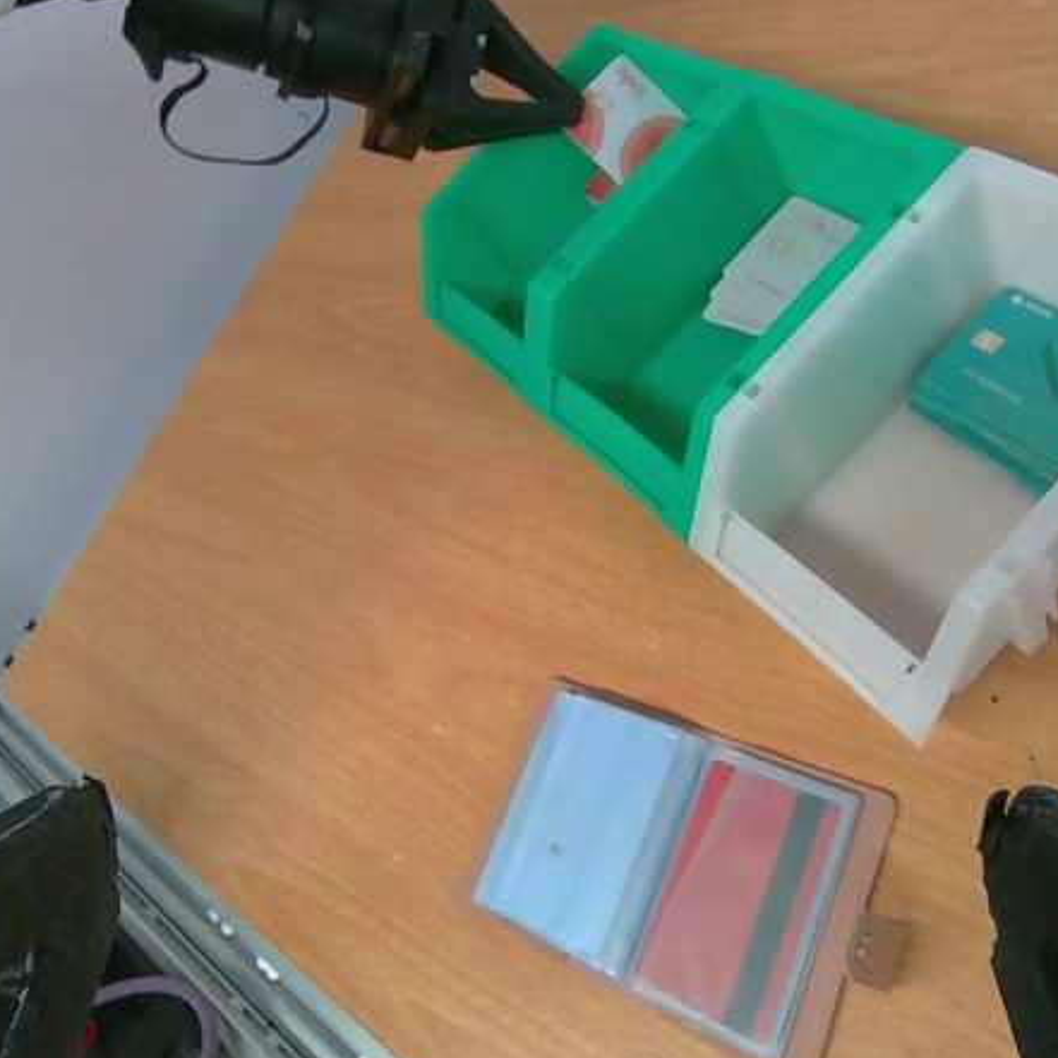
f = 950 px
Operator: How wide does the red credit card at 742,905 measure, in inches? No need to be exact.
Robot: About 2 inches.
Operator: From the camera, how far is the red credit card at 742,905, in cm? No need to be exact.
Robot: About 34 centimeters.
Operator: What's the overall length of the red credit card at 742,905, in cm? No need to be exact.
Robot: About 9 centimeters.
